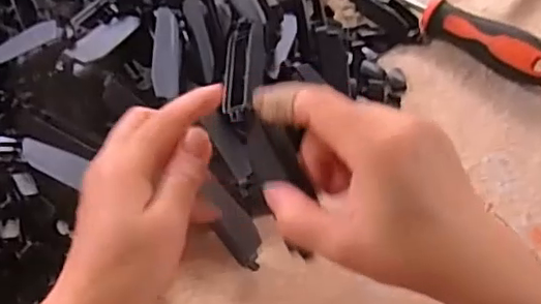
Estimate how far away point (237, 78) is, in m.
0.379
